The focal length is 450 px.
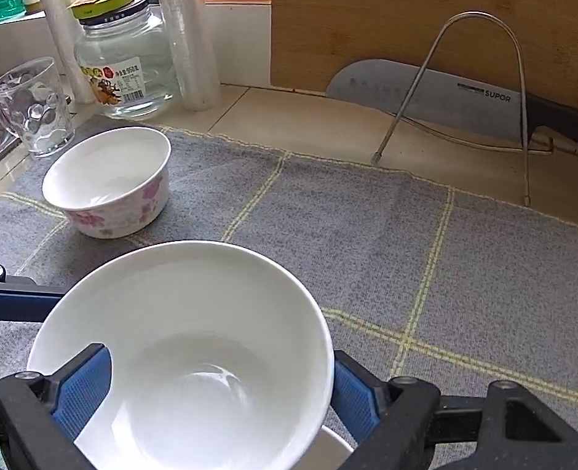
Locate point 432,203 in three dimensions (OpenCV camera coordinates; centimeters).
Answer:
(12.2, -2.6, 37.4)

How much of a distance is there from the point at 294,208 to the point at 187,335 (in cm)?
22.5

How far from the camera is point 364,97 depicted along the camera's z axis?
395 millimetres

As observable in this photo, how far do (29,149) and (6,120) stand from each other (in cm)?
4.6

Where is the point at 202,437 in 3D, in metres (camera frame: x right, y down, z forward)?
(-0.029, 0.071, 0.149)

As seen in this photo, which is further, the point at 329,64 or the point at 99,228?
the point at 329,64

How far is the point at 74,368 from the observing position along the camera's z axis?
0.345 ft

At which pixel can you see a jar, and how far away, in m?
(125, 61), 0.449 m

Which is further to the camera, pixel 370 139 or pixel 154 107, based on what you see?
pixel 154 107

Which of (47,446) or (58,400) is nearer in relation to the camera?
(47,446)

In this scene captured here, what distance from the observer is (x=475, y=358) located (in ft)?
0.894

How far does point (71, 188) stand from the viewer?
368 mm

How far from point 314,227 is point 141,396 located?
228 mm

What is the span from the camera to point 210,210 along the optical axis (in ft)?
1.247

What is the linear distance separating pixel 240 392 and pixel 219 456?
0.082ft

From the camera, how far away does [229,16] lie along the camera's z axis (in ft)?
1.579

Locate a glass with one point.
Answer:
(35, 111)

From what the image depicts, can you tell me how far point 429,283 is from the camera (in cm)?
31.6

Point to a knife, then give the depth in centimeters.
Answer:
(478, 98), 35.1 centimeters

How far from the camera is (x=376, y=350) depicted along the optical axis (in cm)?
28.3
